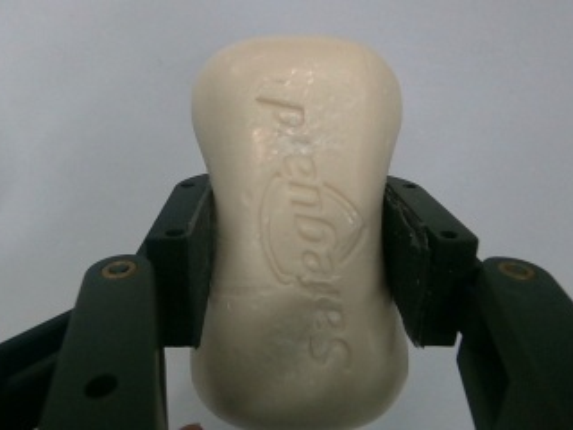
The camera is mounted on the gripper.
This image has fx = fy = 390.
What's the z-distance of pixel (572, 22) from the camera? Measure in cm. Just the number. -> 20.5
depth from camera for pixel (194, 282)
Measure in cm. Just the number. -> 7.9
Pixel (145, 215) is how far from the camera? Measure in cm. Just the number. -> 17.0
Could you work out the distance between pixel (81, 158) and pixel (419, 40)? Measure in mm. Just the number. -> 173
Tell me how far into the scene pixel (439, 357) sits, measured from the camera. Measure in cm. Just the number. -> 17.2
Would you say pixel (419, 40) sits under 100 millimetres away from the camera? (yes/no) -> No.
